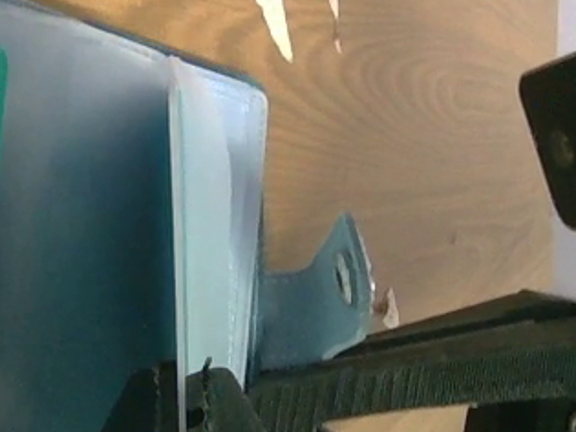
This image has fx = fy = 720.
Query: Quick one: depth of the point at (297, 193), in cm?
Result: Its depth is about 18.4 cm.
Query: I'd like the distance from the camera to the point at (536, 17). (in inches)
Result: It's about 18.0 in away.
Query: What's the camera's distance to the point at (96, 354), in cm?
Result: Looks like 11.5 cm.
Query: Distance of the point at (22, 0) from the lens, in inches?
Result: Somewhere near 3.9 in.
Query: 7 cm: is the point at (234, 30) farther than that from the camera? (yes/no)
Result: yes
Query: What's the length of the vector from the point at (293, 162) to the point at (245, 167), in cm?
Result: About 3.9 cm.
